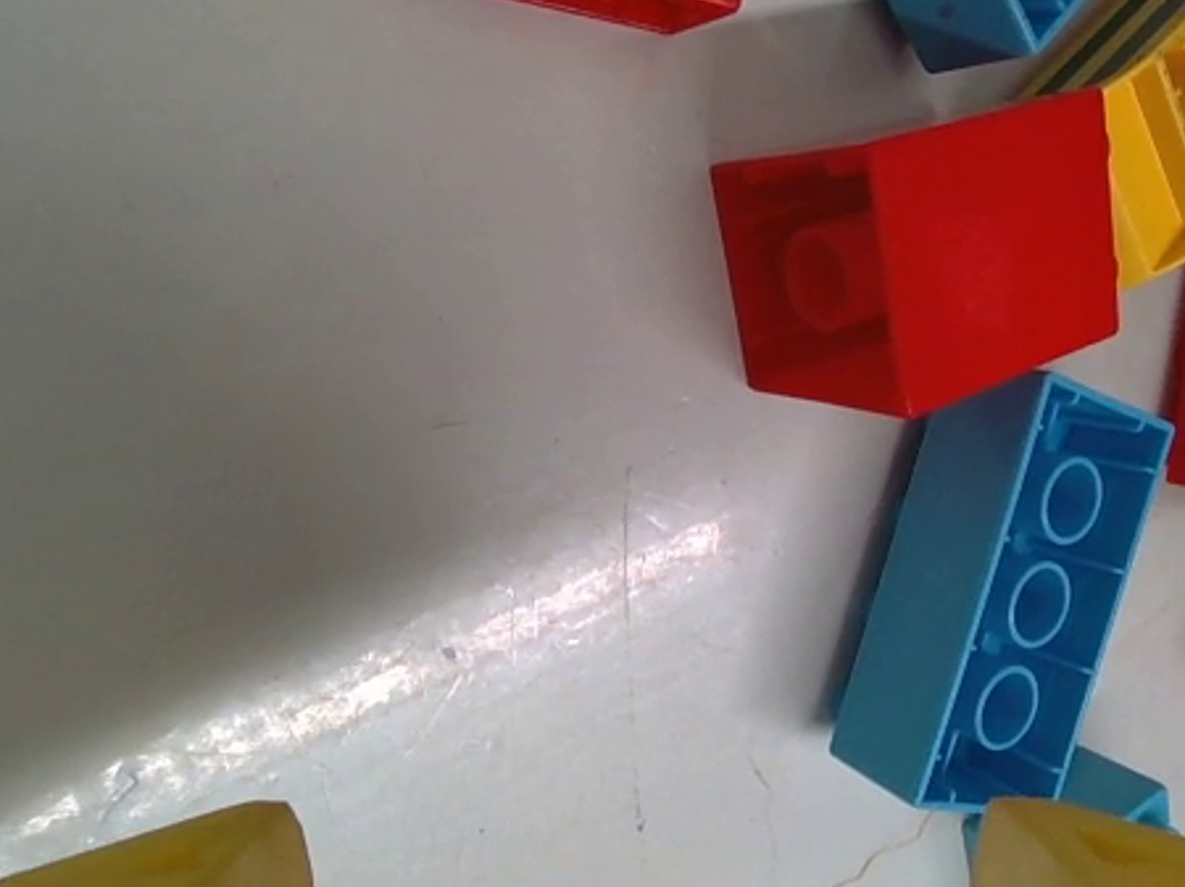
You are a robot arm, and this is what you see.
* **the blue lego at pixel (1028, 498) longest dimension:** 6.3 cm
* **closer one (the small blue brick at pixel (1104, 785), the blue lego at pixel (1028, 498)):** the blue lego
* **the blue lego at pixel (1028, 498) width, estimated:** 3.6 cm
